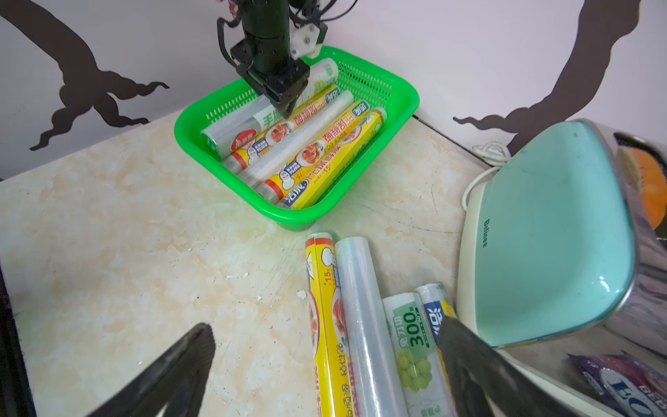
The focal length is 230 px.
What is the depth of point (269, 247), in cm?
34.2
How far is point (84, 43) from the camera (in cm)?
39.1
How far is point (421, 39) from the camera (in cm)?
49.7
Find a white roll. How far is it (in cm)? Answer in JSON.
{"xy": [380, 400], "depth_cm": 22.5}
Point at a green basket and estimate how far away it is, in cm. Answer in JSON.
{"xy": [371, 83], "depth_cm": 47.8}
